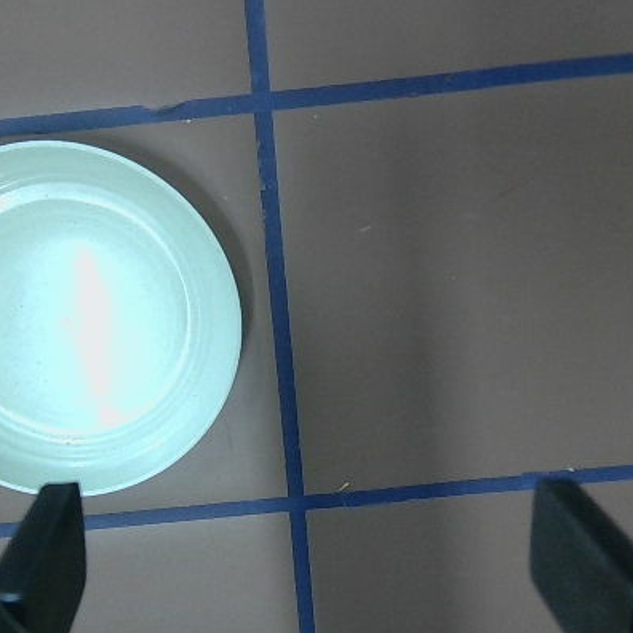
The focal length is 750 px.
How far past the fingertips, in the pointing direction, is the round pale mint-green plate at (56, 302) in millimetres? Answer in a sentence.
It's 262 millimetres.
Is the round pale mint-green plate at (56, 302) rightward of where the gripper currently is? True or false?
False.
